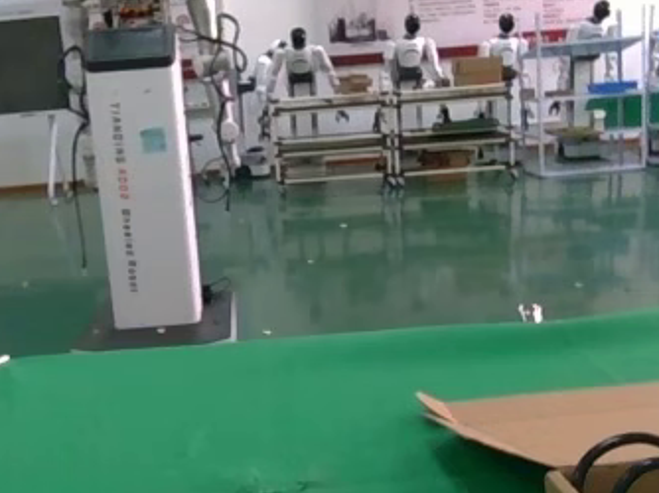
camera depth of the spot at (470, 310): 11 feet
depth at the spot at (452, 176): 20 feet
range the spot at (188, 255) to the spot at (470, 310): 4 feet
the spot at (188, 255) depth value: 10 feet
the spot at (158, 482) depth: 2 feet
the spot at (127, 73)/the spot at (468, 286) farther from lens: the spot at (468, 286)
